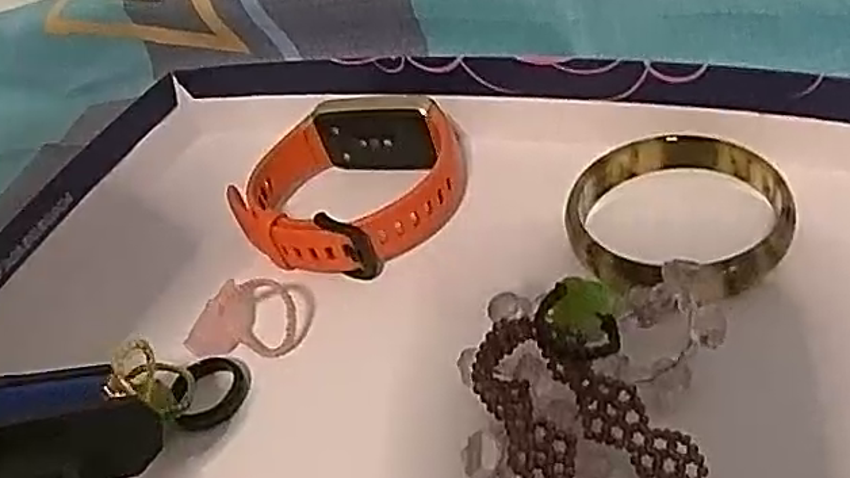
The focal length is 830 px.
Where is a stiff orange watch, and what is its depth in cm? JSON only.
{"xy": [351, 133], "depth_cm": 26.0}
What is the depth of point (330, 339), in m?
0.221
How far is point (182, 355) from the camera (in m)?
0.232
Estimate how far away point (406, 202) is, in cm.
22.5
